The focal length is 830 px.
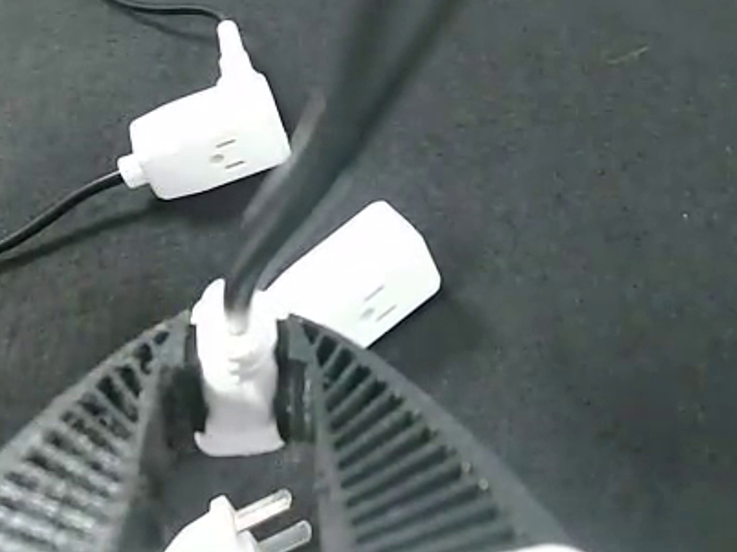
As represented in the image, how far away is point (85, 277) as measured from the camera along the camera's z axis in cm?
26.1

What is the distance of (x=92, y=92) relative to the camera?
29.9 cm

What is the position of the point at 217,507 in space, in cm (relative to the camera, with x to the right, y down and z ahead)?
(-3.7, 5.6, 20.5)

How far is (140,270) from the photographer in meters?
0.259

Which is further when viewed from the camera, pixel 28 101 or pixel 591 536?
pixel 28 101

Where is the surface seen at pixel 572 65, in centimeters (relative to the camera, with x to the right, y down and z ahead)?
(6.5, -6.8, 27.1)

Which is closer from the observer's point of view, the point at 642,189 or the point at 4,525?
the point at 4,525

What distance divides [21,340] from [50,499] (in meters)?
0.179

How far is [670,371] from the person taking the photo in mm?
220

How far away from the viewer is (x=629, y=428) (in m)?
0.215

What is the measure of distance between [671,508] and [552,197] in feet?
0.292

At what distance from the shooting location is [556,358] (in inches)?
8.90

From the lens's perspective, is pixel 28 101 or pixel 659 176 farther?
pixel 28 101

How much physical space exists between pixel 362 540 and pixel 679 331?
0.157 meters

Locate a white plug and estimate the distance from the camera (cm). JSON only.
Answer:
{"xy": [231, 408], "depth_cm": 12.6}

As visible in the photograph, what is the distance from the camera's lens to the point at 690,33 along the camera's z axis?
269mm

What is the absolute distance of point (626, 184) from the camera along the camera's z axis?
0.812 feet

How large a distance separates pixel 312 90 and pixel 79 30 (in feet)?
0.351

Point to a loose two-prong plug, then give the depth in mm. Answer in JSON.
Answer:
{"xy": [228, 545], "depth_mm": 202}
